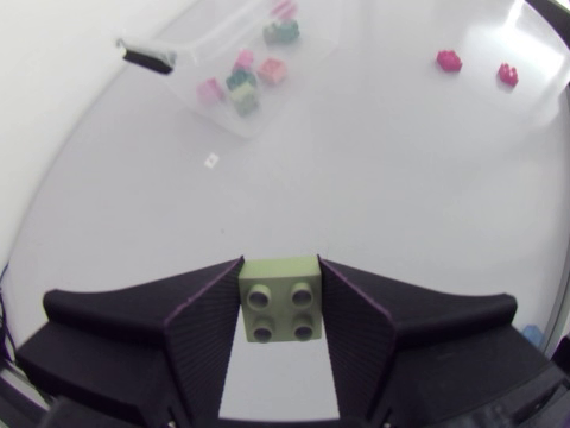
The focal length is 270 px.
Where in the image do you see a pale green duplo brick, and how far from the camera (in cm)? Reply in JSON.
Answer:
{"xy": [280, 304], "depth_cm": 9.8}

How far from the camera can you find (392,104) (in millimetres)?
319

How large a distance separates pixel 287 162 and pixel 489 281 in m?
0.281

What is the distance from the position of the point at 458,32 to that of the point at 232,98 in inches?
17.98

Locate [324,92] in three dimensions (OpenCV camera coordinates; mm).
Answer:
(56, -167, 342)

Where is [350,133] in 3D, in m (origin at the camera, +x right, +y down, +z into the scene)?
(0.082, -0.098, 0.315)

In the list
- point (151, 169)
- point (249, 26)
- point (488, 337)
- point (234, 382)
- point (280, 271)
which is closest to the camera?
point (488, 337)

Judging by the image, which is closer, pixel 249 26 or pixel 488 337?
pixel 488 337

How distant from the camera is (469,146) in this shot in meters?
0.282

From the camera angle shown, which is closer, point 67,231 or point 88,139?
point 67,231

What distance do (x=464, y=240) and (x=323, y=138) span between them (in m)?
0.210

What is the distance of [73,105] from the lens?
0.404 metres

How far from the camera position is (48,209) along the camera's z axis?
1.248 ft

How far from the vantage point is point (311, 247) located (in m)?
0.283

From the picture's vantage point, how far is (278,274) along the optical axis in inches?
3.82

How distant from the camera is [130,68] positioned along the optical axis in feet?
1.501

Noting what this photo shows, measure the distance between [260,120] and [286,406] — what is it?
34.7 cm

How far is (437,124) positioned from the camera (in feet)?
0.982
